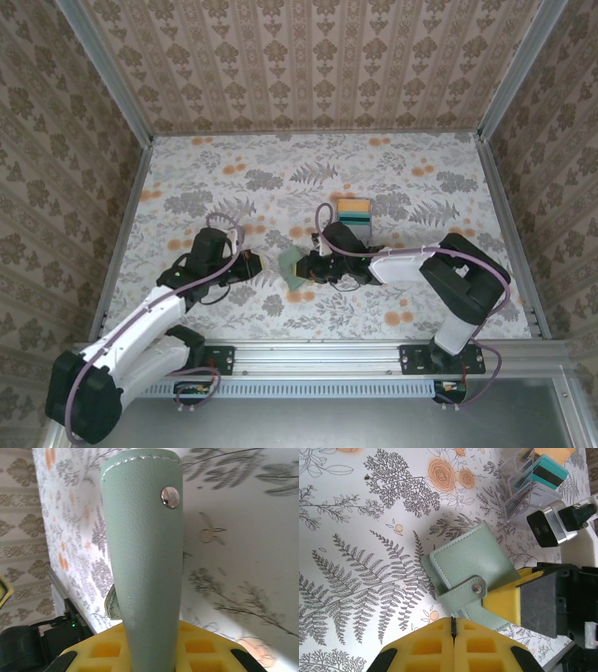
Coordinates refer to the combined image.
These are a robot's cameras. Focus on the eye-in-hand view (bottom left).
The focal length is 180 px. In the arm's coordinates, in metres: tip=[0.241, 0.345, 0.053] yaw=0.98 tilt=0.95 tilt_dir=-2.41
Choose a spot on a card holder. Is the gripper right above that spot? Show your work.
Card holder: at (143, 556)
Going straight down, the gripper lands at: (201, 606)
Gap right in the image ≈ 0.023 m, ignoring height (the point only appears left of the landing spot because of the viewpoint)
Gap up in the image ≈ 0.044 m
Image right, in the arm's axes = (cos(yaw), sin(yaw)) = (cos(0.98), sin(0.98)) = (0.557, 0.830)
Image up, in the arm's axes = (-sin(yaw), cos(yaw)) = (-0.830, 0.557)
Move = gap right × image right + gap up × image up = 0.023 × (0.557, 0.830) + 0.044 × (-0.830, 0.557) = (-0.024, 0.044) m
New position = tip + move = (0.241, 0.345) + (-0.024, 0.044) = (0.217, 0.389) m
Distance to move = √((-0.024)² + 0.044²) = 0.050 m
Lined up (within 0.02 m)? 0.050 ≥ 0.02, so no
